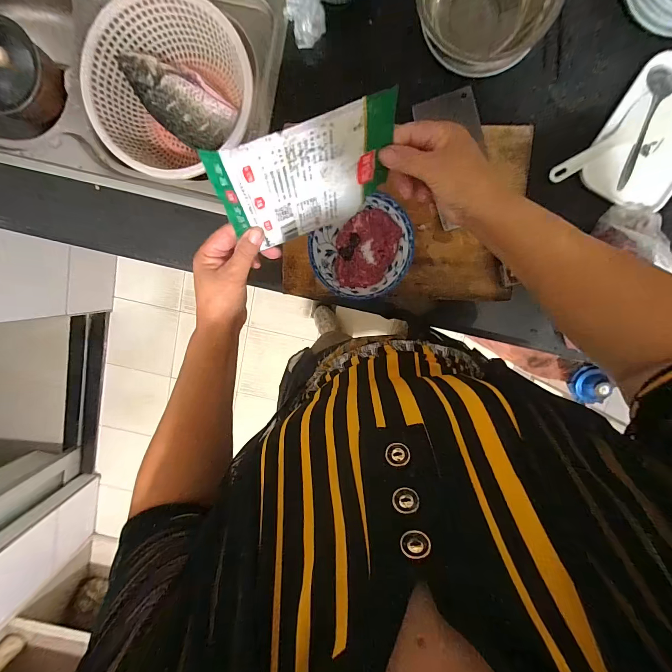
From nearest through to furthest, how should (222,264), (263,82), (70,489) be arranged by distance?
1. (222,264)
2. (263,82)
3. (70,489)

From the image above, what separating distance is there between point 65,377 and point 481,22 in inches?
68.81

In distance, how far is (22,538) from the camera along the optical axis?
1.22 m

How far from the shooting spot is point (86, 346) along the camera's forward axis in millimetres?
1333

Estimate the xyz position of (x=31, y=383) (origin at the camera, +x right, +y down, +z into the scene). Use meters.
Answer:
(-1.198, 0.187, 1.246)

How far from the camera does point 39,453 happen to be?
4.552ft

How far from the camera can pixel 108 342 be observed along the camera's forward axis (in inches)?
52.78

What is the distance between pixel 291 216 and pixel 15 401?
1.55m

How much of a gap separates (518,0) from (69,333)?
1.67 m

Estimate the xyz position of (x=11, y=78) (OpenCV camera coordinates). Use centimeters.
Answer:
(-61.4, -48.6, 59.9)

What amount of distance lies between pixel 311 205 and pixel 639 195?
0.54 meters

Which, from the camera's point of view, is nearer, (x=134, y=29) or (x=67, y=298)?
(x=134, y=29)

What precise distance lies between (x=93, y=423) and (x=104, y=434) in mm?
87

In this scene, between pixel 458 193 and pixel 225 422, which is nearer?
pixel 458 193

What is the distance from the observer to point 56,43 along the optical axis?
66.2 cm

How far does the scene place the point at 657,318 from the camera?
0.23 meters

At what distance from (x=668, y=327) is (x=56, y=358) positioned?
5.729ft

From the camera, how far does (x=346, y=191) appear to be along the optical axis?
1.058ft

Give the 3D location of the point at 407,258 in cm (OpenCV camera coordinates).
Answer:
(10.4, -11.2, 45.8)

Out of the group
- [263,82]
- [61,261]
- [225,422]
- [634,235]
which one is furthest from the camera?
[61,261]

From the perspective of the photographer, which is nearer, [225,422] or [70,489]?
[225,422]

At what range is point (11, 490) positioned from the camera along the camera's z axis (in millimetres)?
1278

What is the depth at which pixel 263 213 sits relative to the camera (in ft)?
0.98
